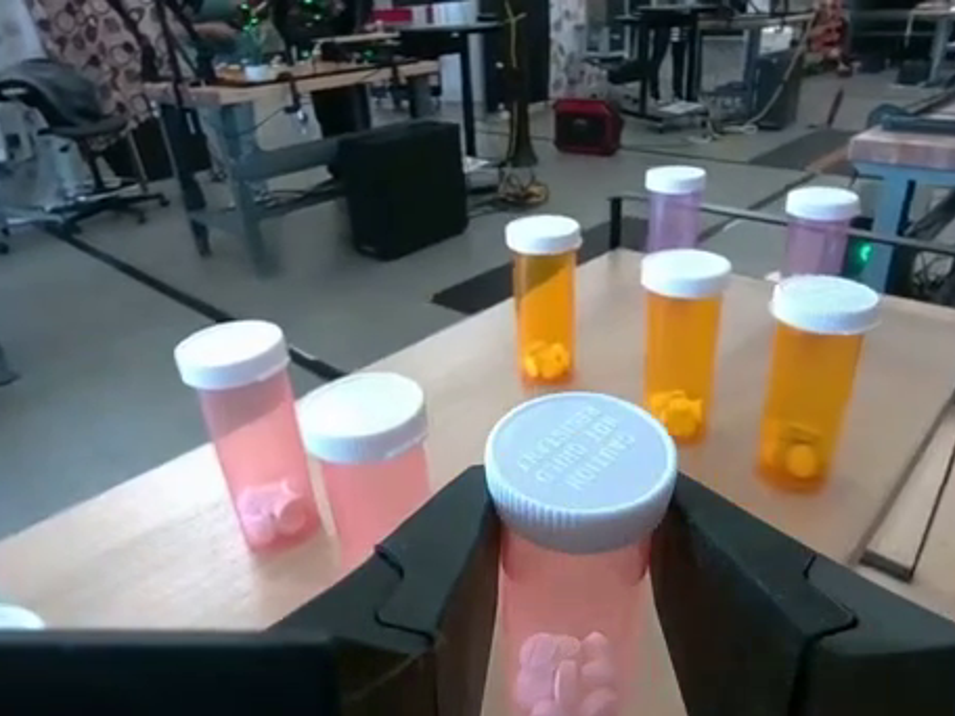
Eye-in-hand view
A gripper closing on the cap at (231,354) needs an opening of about 26 millimeters.
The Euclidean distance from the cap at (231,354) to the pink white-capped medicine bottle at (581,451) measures 112 millimeters.
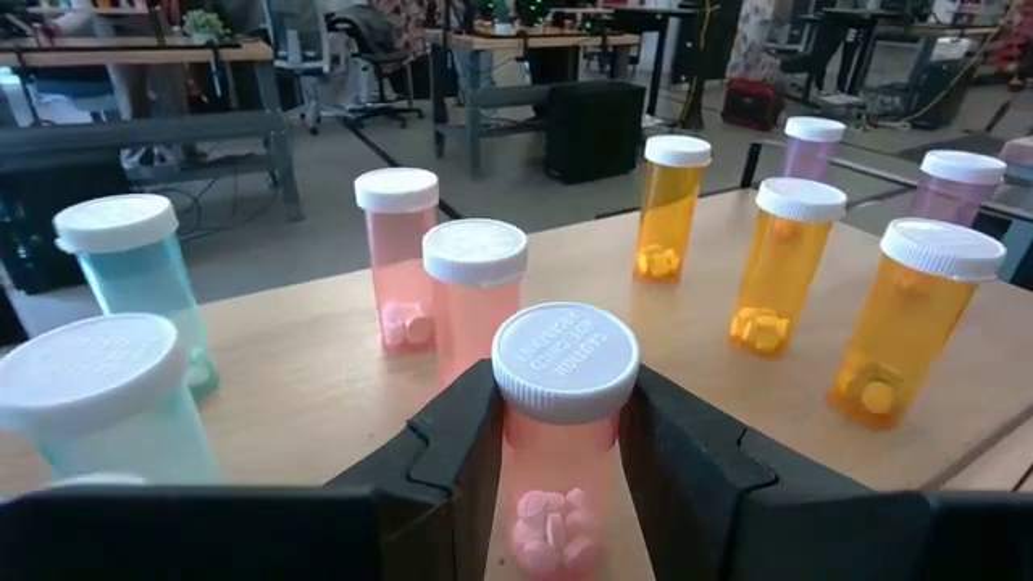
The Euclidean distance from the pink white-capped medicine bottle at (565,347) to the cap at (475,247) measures 46 millimeters.
